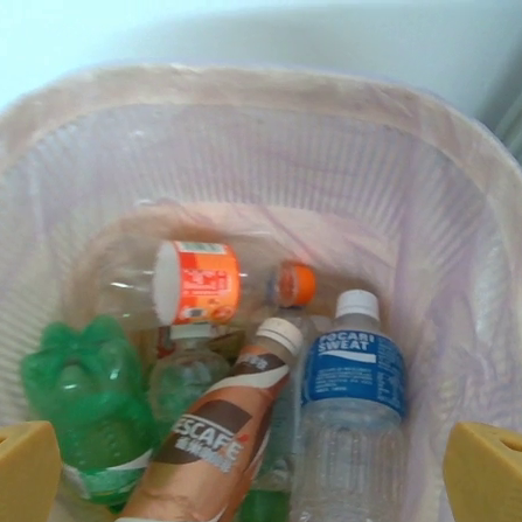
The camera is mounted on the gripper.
Q: For a robot that picked up the label, which way would it carry it to reach the green-labelled bottle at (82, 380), left or right in the frame?
A: left
Q: Must the gripper travel right to line up horizontally with the bin at (388, 189), which stays where it is?
A: yes
Q: with the label as reference, is the bin at (388, 189) up or down in the image
A: up
Q: Tell me whether the bin at (388, 189) needs to go down or up in the image to reach the green-labelled bottle.
A: down
